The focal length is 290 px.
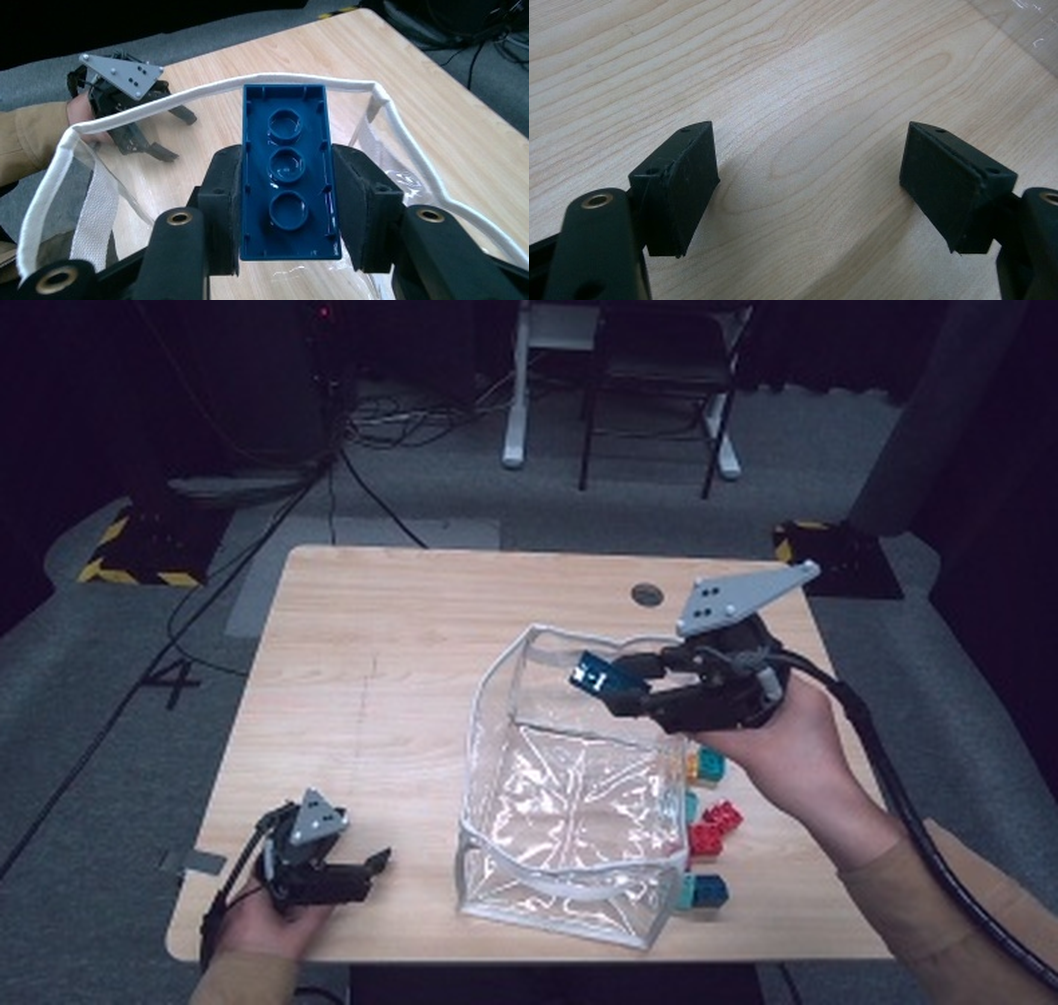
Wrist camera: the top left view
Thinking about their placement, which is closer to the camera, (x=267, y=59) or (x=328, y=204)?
(x=328, y=204)

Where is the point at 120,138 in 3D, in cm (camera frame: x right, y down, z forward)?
(-18.3, -1.5, 36.6)

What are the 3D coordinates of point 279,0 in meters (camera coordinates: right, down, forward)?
(0.081, -0.828, 1.600)

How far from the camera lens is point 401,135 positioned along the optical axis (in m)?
0.191

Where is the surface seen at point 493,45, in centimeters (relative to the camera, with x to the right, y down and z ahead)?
(123.4, -56.1, 156.3)

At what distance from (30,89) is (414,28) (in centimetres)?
198.4

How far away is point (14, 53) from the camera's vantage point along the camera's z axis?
128.1 cm

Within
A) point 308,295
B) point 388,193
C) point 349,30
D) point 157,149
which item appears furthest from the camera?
point 349,30

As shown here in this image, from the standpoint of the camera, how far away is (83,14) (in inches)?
49.72

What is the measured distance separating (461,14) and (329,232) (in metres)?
1.802

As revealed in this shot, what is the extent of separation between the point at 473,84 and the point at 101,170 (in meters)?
1.663

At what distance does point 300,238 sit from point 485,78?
1.758 meters

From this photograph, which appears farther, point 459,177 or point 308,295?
point 459,177

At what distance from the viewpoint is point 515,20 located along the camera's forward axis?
1540 millimetres

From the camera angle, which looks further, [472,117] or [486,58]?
[486,58]

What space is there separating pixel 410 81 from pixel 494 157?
0.177 metres

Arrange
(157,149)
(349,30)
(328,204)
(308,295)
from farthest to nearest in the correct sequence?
(349,30) → (157,149) → (308,295) → (328,204)

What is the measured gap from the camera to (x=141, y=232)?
0.362 metres

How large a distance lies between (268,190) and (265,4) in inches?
67.00

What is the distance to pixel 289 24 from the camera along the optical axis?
5.172 ft

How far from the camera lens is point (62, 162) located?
18.3 cm

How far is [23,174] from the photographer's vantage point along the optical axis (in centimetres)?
39.2

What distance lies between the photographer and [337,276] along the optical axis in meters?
0.336
